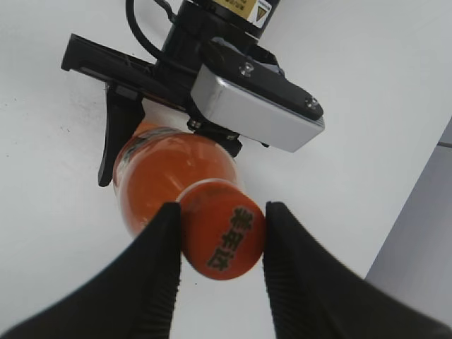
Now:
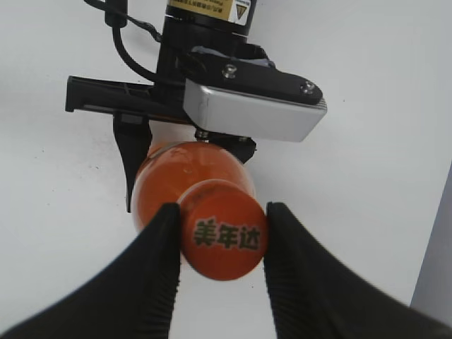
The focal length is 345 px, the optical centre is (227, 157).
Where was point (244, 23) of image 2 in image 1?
[260, 26]
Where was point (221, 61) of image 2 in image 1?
[239, 57]
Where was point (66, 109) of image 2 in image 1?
[62, 67]
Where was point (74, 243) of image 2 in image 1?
[29, 205]
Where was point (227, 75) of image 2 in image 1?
[243, 73]
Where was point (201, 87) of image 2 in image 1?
[217, 78]
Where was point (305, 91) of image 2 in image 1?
[309, 105]
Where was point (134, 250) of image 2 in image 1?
on the gripper
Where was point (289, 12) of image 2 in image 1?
[292, 24]
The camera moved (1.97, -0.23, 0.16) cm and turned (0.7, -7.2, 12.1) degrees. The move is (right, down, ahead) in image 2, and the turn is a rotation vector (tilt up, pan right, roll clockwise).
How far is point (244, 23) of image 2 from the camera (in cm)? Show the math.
In image 1: (260, 26)
Lens distortion: small
Corrected for the turn = (260, 26) rotated by (-0.7, 7.2, -12.1) degrees = (276, 20)
Parallax in x = 276 - 244 = 32 px
Pixels from centre = 276 - 227 = 49 px
Depth = (focal length * move right - pixels from centre * move ahead) / parallax = (345 * 1.97 - 49 * 0.16) / 32 = (679.65 - 7.84) / 32 = 671.81 / 32 = 21.0 cm
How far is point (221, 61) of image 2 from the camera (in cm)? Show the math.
In image 1: (239, 57)
Lens distortion: small
Corrected for the turn = (239, 57) rotated by (-0.7, 7.2, -12.1) degrees = (261, 56)
Parallax in x = 261 - 221 = 40 px
Pixels from centre = 261 - 227 = 34 px
Depth = (focal length * move right - pixels from centre * move ahead) / parallax = (345 * 1.97 - 34 * 0.16) / 40 = (679.65 - 5.44) / 40 = 674.21 / 40 = 16.9 cm
